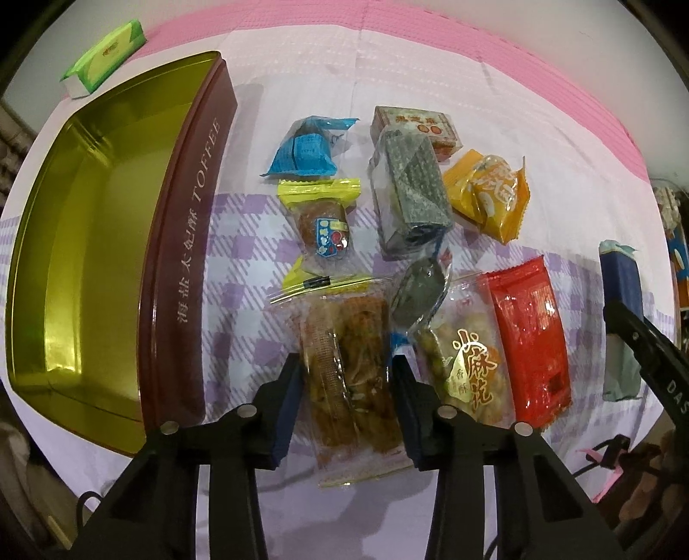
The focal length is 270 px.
- what is distance of the red pack at [532, 340] to the camera
I need it in centimetres. Just the number.
= 12.4
- what is distance of the yellow-ended pack at [324, 224] to the camera
I need it in centimetres. Just the number.
= 11.5
- what is distance of the brown printed box at [415, 127] to the camera
I need it in centimetres. Just the number.
= 12.9
- what is distance of the grey wrapped roll at [409, 193] to the camera
I need it in centimetres. Just the number.
= 10.7
- what is distance of the empty gold-lined maroon toffee tin at [180, 259] to the camera
I need it in centimetres. Just the number.
= 10.3
- what is distance of the blue pack at [307, 149] to the camera
I need it in centimetres. Just the number.
= 12.0
- Which is farther away in this picture, the surface at [410, 70] or the surface at [410, 185]?
= surface at [410, 70]
- I need to know which of the orange pack at [488, 196] and the surface at [484, 426] is farther from the camera.
= orange pack at [488, 196]
